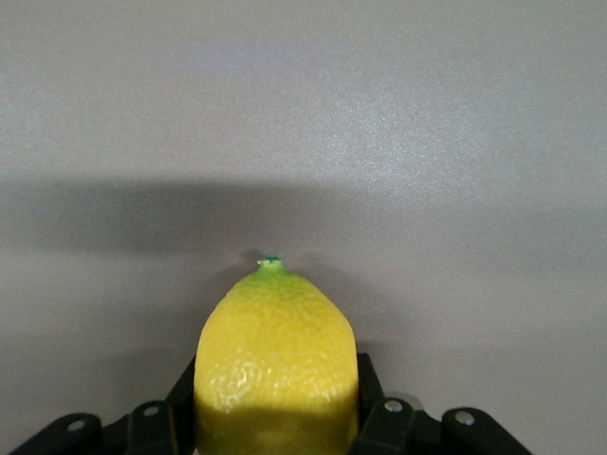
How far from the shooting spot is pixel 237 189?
15.0cm

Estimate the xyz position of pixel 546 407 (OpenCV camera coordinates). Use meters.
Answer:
(0.108, 0.080, 0.164)

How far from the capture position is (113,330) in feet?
0.514

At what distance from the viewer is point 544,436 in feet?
0.542

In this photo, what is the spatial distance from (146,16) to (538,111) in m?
0.156

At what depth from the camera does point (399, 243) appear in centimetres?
15.4

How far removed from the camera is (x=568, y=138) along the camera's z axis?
0.150m

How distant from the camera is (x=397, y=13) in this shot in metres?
0.143

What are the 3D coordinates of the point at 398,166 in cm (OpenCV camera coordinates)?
(3.8, -2.4, 15.0)

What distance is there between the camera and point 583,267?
0.512 feet

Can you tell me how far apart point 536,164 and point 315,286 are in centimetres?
10.2

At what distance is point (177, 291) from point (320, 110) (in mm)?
93

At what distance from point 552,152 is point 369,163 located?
0.075 m

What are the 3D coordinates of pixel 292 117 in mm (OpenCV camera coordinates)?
(-4, -43, 147)

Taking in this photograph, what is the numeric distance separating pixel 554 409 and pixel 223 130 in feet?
0.612

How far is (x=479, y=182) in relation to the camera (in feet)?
0.496

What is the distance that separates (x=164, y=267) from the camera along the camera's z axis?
6.06 inches

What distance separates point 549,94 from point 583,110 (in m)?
0.016
